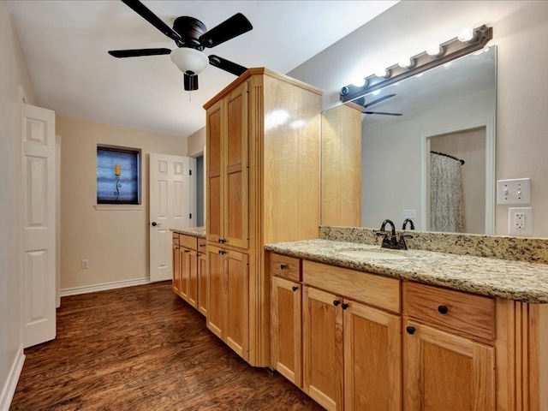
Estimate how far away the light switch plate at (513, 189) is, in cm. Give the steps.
Edges: (496, 191), (530, 191)
Actual size ≈ 16.1 cm
Apparent size = 530 - 496 = 34 px
Focal length ≈ 270 px
Depth = focal length · actual size / apparent size = 270 · 16.1 / 34 = 127.9 cm
